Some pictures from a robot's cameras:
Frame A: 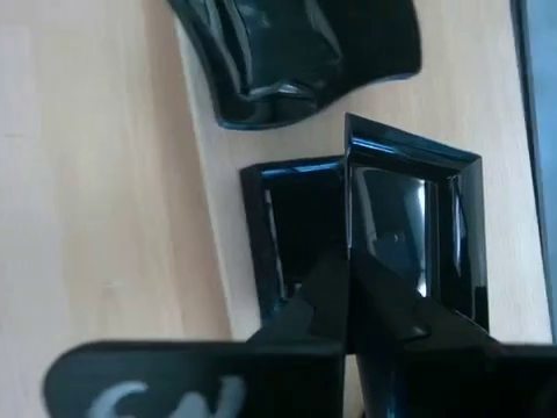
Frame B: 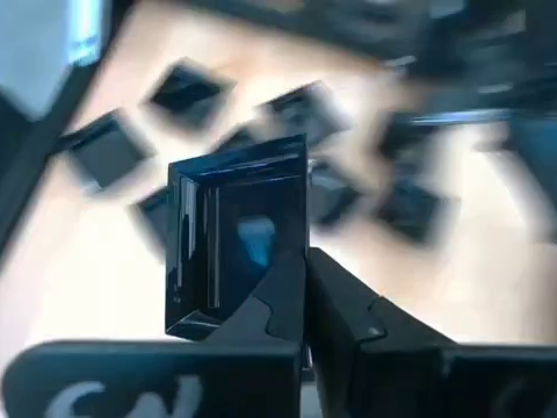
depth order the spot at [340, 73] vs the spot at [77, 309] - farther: The spot at [340, 73]
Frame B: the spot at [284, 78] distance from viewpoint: 38.4 cm
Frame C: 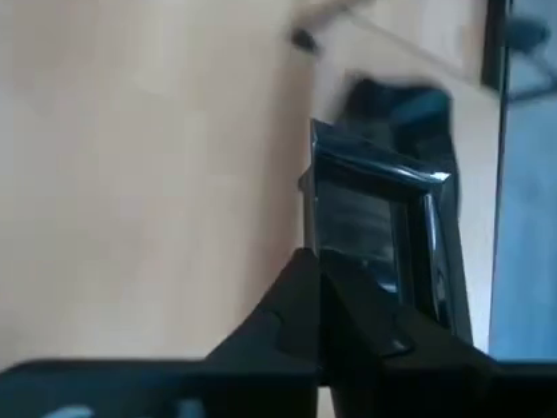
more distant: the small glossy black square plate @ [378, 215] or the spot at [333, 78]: The spot at [333, 78]
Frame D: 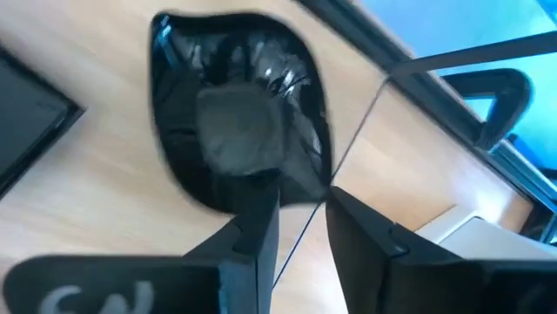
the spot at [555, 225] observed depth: 30.3 cm
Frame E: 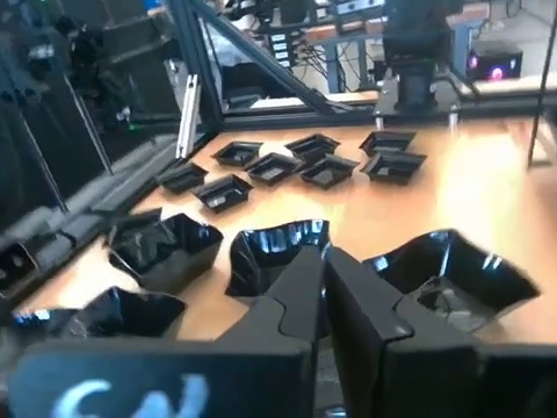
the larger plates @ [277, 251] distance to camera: 35.0 cm
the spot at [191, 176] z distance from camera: 53.7 cm
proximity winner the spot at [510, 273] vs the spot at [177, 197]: The spot at [510, 273]
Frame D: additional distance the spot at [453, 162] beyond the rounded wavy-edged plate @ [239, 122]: 11.4 cm
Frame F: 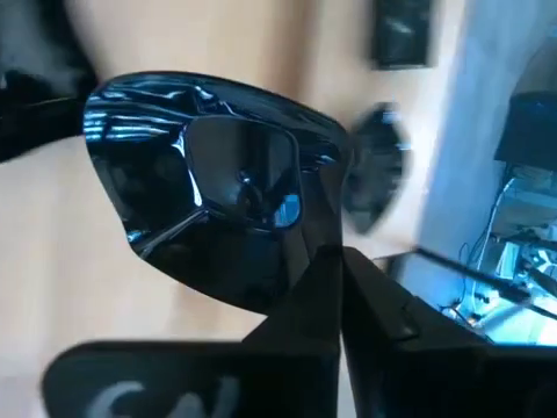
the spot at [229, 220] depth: 12.1 cm
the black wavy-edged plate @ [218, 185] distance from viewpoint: 11.8 cm
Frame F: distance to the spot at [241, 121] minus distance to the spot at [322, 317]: 4.5 cm
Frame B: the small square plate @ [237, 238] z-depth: 13.5 cm
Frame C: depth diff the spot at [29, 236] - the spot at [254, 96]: -8.5 cm
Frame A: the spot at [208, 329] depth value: 20.2 cm
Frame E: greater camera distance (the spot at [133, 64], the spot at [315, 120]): The spot at [133, 64]
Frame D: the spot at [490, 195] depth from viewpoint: 29.3 cm
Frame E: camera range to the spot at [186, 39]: 62.5 cm
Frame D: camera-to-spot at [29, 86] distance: 14.3 cm
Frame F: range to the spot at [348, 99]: 36.9 cm
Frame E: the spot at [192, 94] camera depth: 64.7 cm
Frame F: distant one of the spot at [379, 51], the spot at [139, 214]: The spot at [379, 51]
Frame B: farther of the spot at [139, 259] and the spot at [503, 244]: The spot at [503, 244]
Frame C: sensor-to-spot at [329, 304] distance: 8.5 cm
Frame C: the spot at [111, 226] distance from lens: 23.6 cm
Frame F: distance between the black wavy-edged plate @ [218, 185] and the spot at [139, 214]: 2.8 cm
